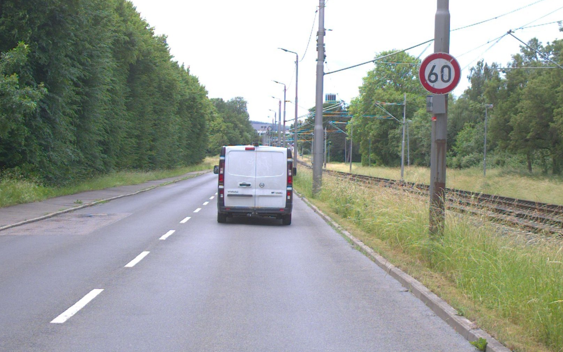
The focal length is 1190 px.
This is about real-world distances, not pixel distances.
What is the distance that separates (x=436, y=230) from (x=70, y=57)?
111 ft

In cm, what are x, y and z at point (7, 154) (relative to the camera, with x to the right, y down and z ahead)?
(-1005, -79, 4376)

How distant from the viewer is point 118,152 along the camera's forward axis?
2829 inches

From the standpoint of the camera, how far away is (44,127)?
1806 inches

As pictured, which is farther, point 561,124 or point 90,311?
point 561,124

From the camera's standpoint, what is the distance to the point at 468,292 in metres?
13.7

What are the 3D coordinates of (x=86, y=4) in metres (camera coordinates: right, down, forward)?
(-7.80, -6.82, 47.68)

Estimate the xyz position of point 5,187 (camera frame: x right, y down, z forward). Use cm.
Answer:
(-830, 36, 3581)

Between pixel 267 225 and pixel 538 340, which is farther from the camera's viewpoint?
pixel 267 225

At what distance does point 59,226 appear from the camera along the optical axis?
27.6 metres

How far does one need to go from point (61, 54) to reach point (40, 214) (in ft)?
53.5

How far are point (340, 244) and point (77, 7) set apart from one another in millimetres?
30136

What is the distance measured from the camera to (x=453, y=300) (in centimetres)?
1288

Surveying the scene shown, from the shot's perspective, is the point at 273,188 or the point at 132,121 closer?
the point at 273,188

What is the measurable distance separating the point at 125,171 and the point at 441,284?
57351 millimetres

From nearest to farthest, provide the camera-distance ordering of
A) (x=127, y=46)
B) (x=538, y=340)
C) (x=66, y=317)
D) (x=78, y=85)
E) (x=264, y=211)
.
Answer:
(x=538, y=340) < (x=66, y=317) < (x=264, y=211) < (x=78, y=85) < (x=127, y=46)

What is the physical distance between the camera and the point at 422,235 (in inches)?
724

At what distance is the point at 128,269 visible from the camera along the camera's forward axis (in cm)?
1678

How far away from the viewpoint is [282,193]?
2837 centimetres

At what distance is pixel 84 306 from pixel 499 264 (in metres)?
4.50

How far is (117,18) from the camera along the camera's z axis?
60.9 m

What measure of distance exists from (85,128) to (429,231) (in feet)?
126

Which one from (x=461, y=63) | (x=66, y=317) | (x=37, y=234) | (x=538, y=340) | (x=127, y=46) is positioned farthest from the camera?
(x=127, y=46)
